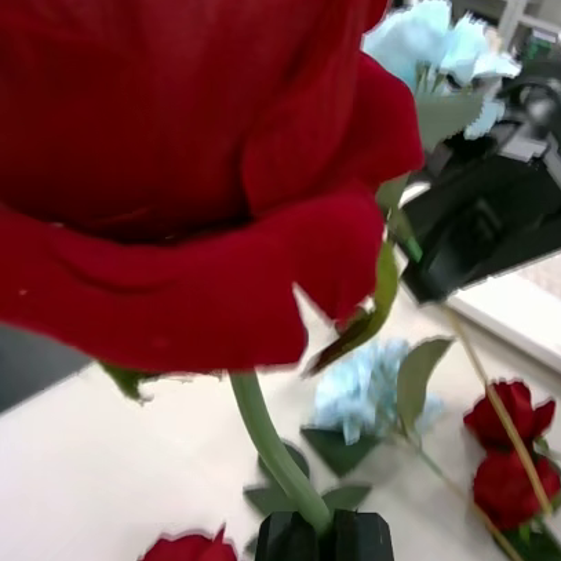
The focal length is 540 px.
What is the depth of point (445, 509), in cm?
52.9
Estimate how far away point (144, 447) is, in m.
0.501
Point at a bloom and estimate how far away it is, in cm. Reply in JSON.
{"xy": [483, 421], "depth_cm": 59.0}
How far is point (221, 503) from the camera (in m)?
0.474
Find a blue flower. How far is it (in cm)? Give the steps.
Pixel: (357, 393)
Edge pixels: (320, 380), (395, 396)
Size in pixels = √((395 - 320)² + (396 - 380)²) = 77 px
True size ≈ 8.1 cm
Distance from the camera = focal length · true size / size in pixels = 540 · 8.1 / 77 = 56.8 cm
